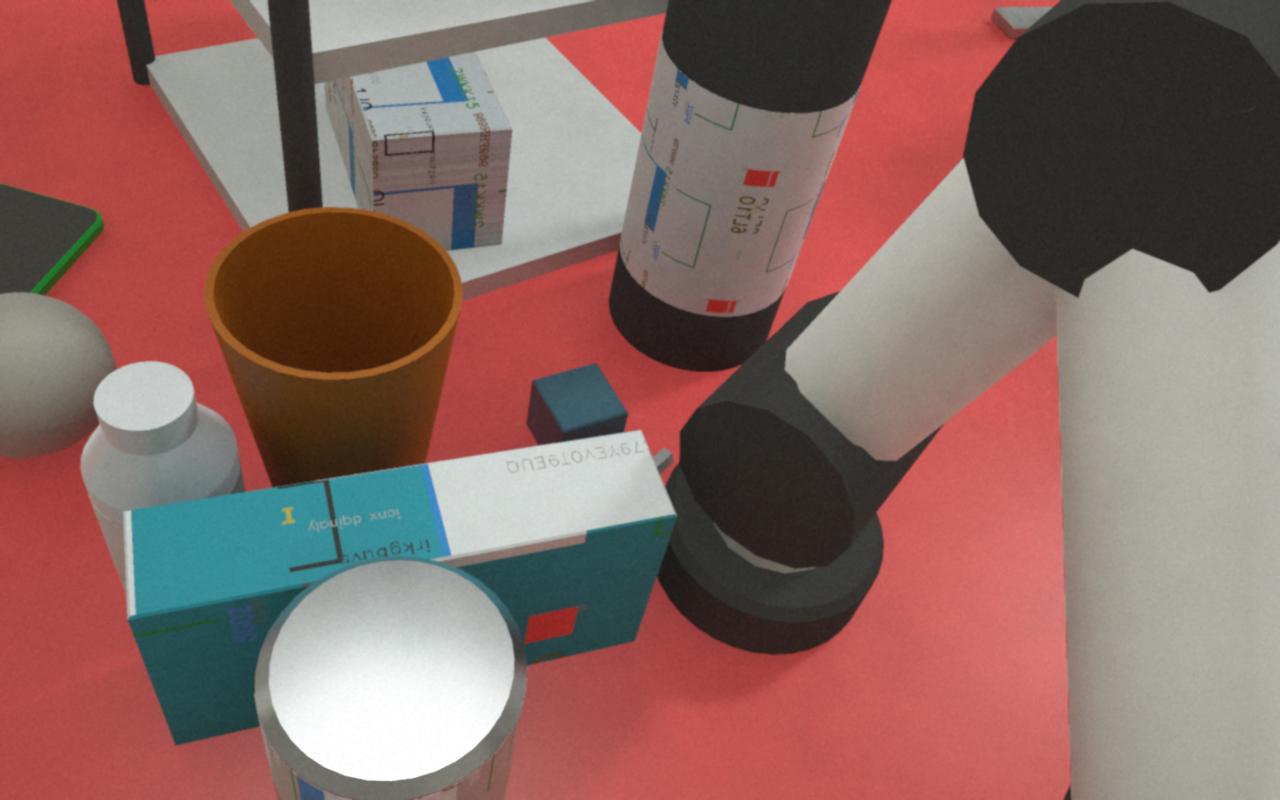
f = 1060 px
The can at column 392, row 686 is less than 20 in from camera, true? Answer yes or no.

Yes

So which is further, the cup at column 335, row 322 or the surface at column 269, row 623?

The cup at column 335, row 322

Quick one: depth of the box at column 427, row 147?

19 in

